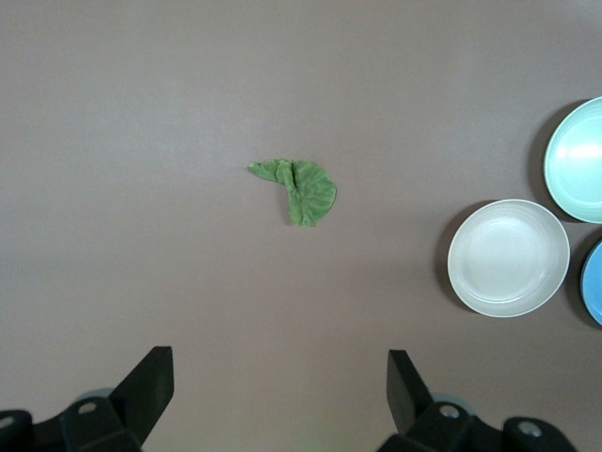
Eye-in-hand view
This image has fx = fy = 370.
Q: Out of the spot at (149, 427) and the spot at (128, 205), which one is the farther away? Answer in a sentence.
A: Between the spot at (149, 427) and the spot at (128, 205), the greater distance from the camera belongs to the spot at (128, 205).
Q: Checking: how far is the spot at (92, 197) from my camera right now in inches? Tell me briefly.
A: The spot at (92, 197) is at a depth of 23.9 inches.
Q: Taking depth into account, what's the distance between the spot at (149, 427) and the spot at (170, 253) in inches? Answer in a sentence.
A: Taking depth into account, the spot at (149, 427) and the spot at (170, 253) are 20.6 inches apart.
Q: Compute the depth of the spot at (284, 430) in camera coordinates. Answer in inches. Answer in a sentence.
A: From the lens, the spot at (284, 430) is about 26.3 inches away.
Q: How much distance separates the camera from the spot at (461, 100) in inches? Tell me briefly.
A: The scene depth at the spot at (461, 100) is 22.7 inches.
Q: what is distance of the spot at (318, 182) to the camera
Answer in inches. Answer in a sentence.
A: Looking through the camera, the spot at (318, 182) is about 23.3 inches away.
Q: Estimate depth: the spot at (170, 253). Answer in inches. Answer in a sentence.
A: The image puts the spot at (170, 253) at a depth of 24.4 inches.
